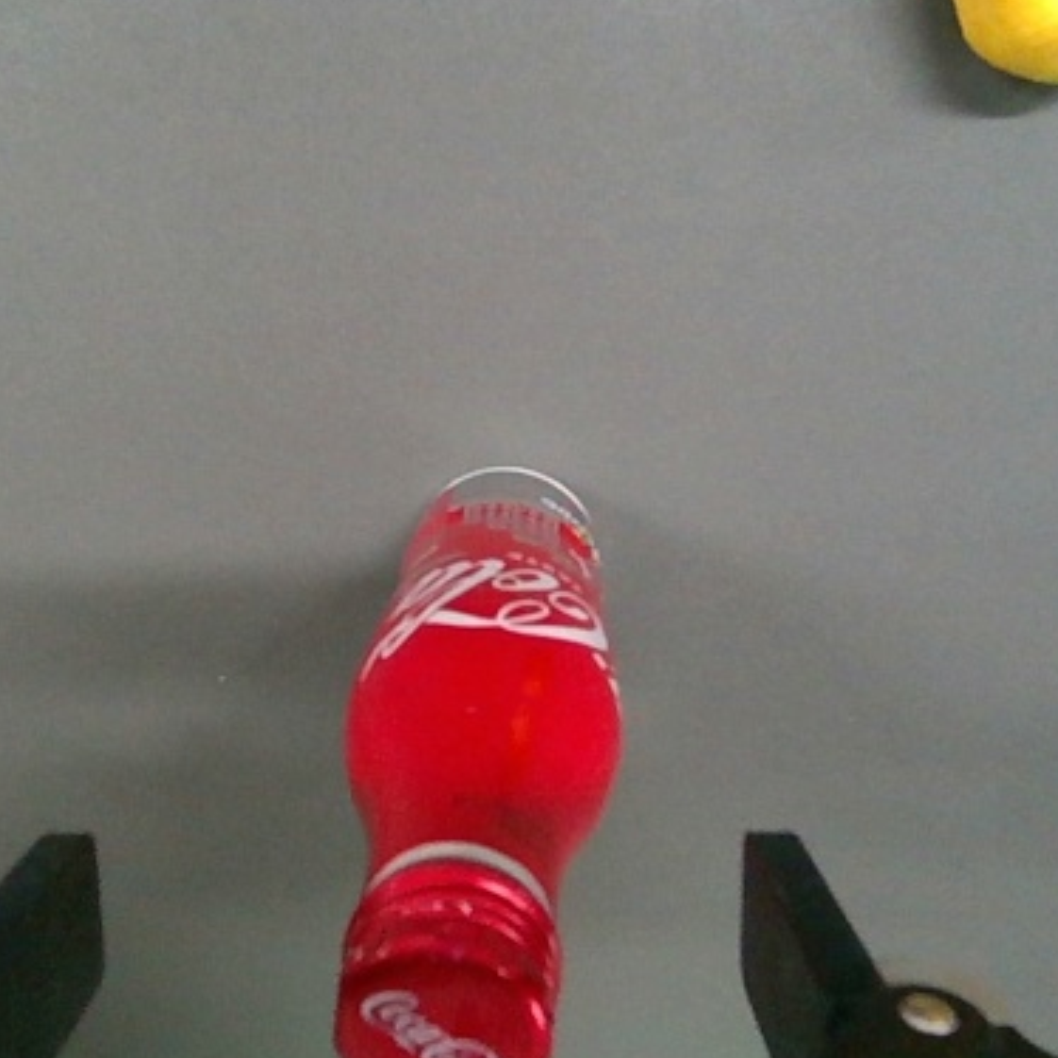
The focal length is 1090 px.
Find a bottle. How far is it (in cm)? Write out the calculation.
Pixel: (485, 702)
Edge pixels: (352, 791), (604, 801)
Span in pixels = √((604 − 352)² + (801 − 791)²) = 252 px
Actual span ≈ 4.1 cm
Distance from the camera = focal length × actual span ÷ span in pixels = 1090 × 4.1 ÷ 252 = 17.7 cm
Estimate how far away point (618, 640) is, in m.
0.315
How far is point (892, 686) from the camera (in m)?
0.315
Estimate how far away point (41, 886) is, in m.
0.122
